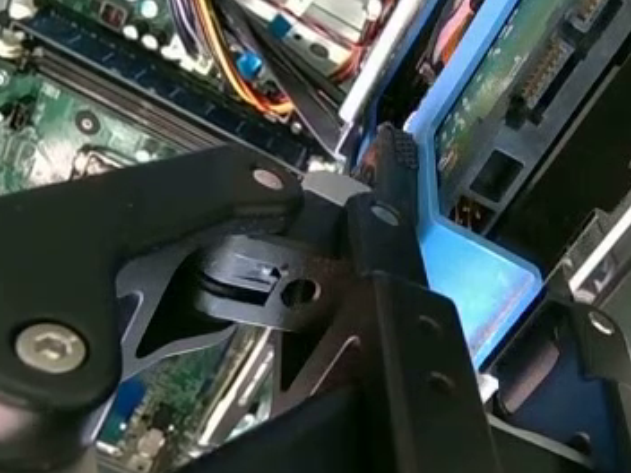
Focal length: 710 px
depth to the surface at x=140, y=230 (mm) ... 93
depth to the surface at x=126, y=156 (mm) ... 362
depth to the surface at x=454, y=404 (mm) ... 79
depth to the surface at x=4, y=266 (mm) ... 79
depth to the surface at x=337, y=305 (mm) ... 114
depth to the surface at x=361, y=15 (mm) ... 294
